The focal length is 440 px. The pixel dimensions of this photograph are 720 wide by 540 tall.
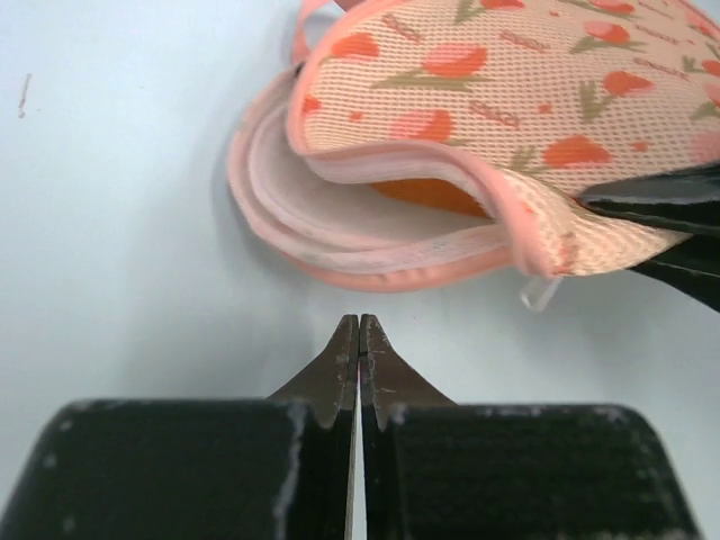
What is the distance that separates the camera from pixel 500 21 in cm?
19.1

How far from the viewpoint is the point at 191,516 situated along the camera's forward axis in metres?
0.030

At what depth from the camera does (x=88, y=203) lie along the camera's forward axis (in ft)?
0.575

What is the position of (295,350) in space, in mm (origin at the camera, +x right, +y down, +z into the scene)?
(-26, 33, 170)

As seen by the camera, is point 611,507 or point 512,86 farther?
point 512,86

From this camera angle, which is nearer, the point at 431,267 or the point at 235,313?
the point at 431,267

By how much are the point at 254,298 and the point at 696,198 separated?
145 millimetres

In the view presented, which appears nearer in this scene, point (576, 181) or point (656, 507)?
point (656, 507)

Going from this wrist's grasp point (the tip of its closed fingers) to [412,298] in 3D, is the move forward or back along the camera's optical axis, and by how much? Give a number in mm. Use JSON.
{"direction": "forward", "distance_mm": 44}

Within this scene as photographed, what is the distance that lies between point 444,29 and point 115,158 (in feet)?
0.492

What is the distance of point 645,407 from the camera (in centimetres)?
20.1

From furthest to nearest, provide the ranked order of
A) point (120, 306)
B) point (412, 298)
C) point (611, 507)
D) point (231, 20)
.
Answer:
point (231, 20) > point (412, 298) > point (120, 306) > point (611, 507)

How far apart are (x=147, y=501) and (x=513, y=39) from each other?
20.6 cm

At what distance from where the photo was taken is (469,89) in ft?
0.560

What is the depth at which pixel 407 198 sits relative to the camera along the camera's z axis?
0.478 feet

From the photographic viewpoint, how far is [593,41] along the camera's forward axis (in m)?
0.189

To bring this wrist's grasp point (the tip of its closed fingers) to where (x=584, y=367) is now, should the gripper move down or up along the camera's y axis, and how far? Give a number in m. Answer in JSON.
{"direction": "down", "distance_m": 0.030}

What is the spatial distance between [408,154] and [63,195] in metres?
0.144

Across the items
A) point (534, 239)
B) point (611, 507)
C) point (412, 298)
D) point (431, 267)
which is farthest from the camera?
point (412, 298)

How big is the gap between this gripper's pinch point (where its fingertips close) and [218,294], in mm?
60

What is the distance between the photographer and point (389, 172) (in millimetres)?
122

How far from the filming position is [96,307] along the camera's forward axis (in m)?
0.161

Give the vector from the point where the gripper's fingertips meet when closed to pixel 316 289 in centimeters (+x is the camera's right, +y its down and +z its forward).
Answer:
(-1.8, -0.8, 3.3)

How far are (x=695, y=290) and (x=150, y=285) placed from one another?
0.179m

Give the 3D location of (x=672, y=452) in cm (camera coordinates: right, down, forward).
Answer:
(13.9, 8.5, 19.5)

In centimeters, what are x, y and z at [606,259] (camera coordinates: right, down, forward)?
(6.1, -0.1, 10.9)

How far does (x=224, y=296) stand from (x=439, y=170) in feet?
0.340
